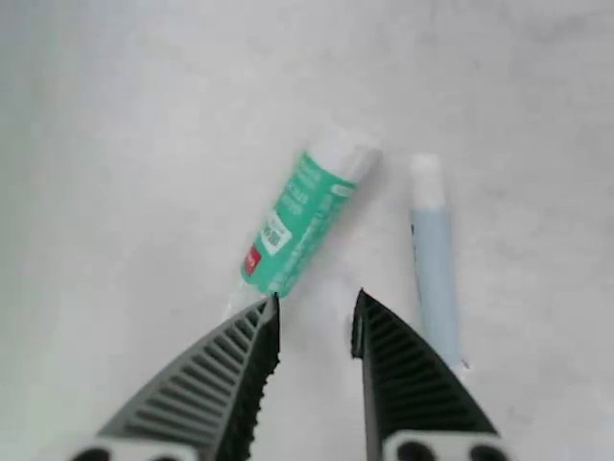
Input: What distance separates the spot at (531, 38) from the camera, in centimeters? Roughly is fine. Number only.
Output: 12
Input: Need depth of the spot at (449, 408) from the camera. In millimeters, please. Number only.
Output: 90
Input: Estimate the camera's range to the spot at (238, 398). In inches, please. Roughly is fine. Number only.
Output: 4
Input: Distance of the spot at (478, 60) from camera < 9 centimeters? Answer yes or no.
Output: No
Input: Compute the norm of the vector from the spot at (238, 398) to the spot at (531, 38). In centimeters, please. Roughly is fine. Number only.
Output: 12
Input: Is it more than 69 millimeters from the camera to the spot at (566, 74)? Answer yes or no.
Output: Yes
